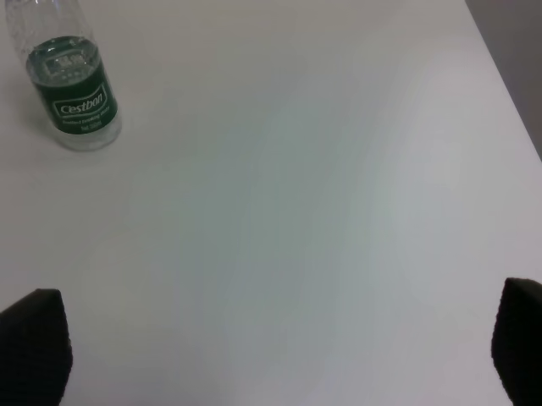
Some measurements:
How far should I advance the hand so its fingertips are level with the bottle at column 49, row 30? 9.8 in from the fingertips.
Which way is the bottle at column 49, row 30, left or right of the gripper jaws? My answer: left.
